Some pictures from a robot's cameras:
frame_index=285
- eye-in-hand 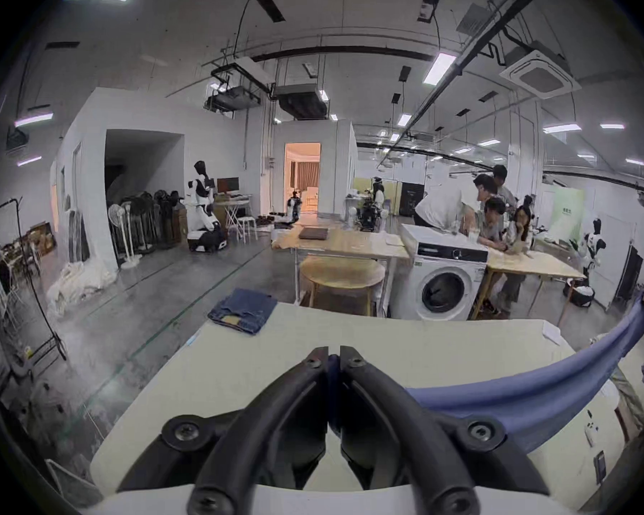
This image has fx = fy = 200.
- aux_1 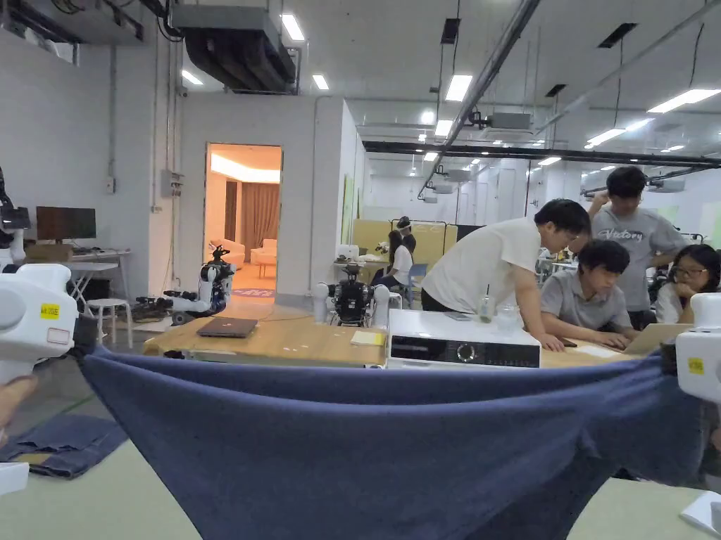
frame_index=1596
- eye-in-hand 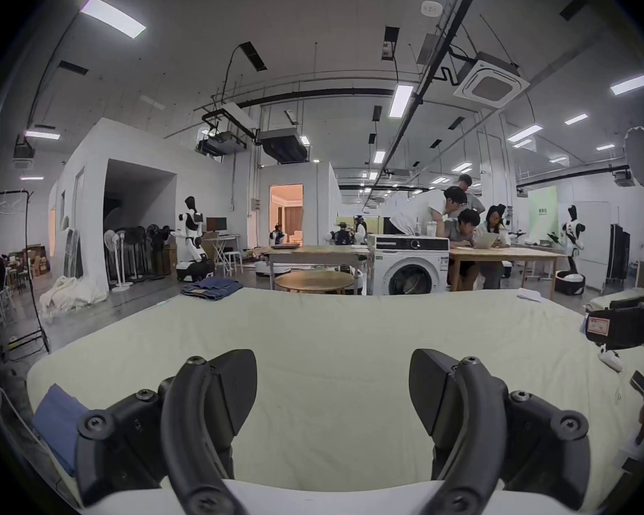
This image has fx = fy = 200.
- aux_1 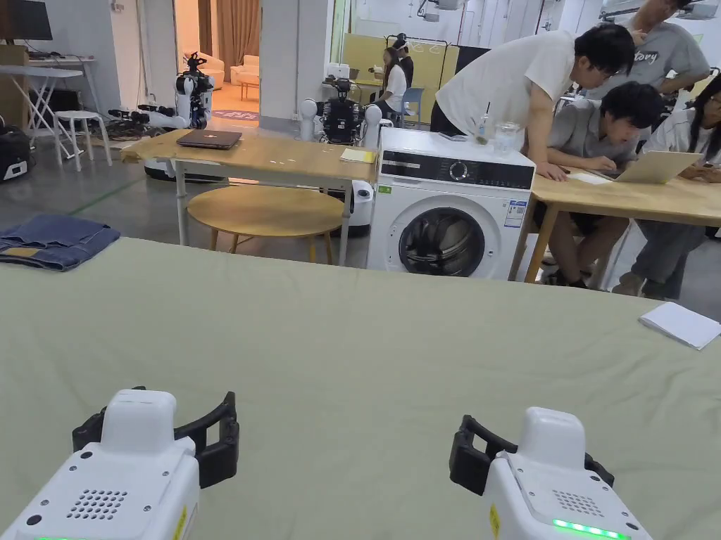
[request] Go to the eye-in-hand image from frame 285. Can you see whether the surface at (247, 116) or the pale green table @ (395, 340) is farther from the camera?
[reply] The surface at (247, 116).
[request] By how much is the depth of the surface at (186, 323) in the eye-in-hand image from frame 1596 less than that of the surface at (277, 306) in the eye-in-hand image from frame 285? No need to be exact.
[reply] 394 millimetres.
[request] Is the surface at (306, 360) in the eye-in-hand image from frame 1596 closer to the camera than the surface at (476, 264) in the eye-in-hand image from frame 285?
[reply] Yes.
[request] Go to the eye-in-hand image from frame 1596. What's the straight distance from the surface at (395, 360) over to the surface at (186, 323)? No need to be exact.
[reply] 667 millimetres.
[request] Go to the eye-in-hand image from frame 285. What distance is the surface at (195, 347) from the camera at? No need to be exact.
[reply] 647 millimetres.
